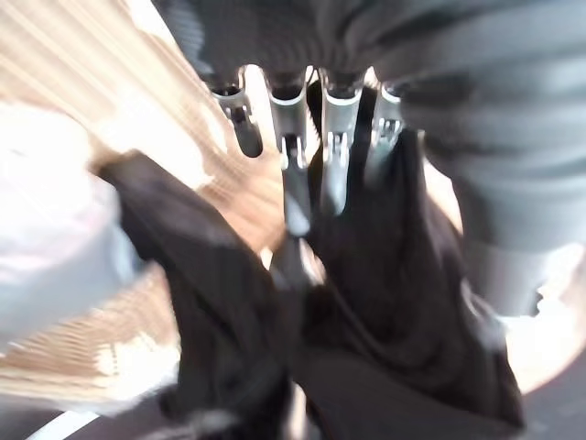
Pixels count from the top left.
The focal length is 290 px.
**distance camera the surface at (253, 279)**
17.6 centimeters, roughly.

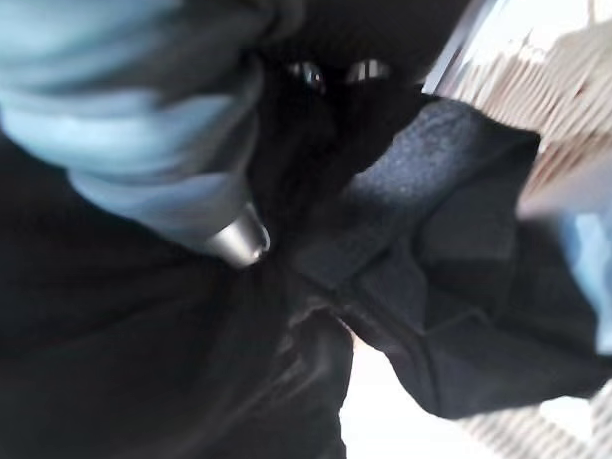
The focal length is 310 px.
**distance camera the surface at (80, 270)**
7.1 centimeters, roughly.

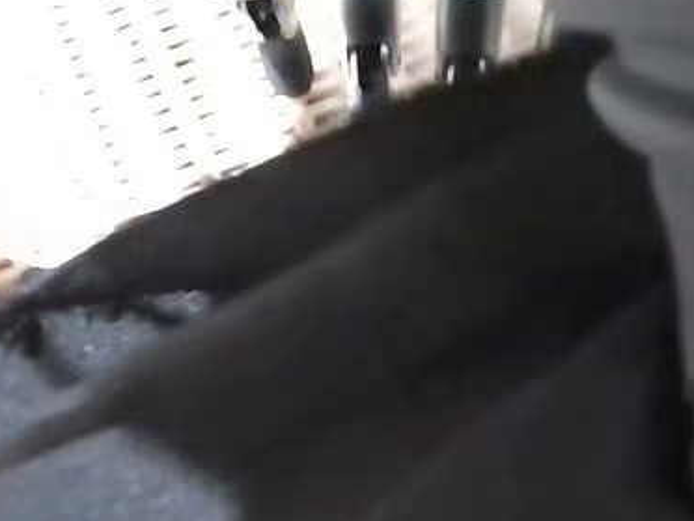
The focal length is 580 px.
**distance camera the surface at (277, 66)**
13.3 centimeters, roughly.

